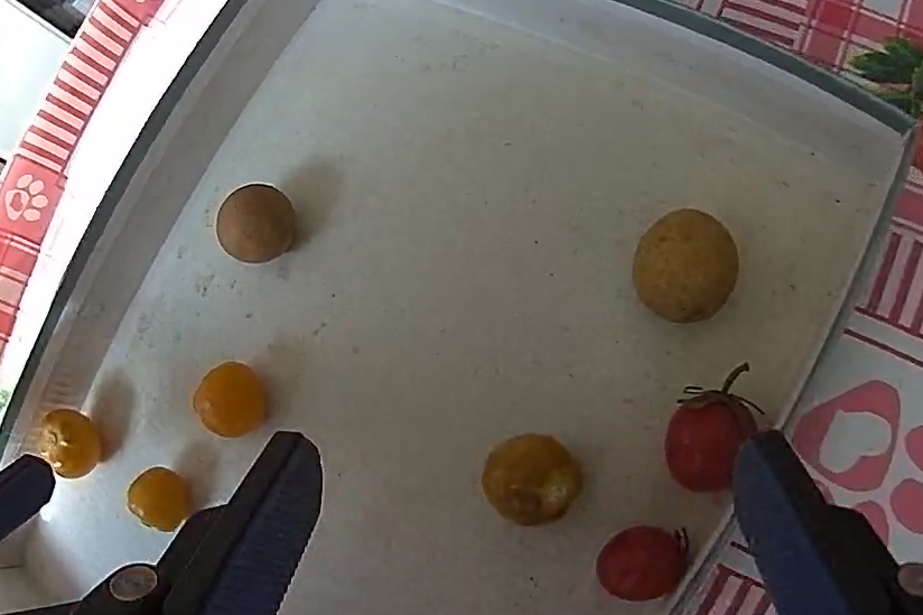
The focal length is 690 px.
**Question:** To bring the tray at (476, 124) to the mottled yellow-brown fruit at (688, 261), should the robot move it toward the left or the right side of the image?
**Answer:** right

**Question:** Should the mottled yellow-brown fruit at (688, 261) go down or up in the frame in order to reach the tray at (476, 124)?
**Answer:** up

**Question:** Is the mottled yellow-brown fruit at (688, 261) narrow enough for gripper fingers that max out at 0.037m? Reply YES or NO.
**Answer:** YES.

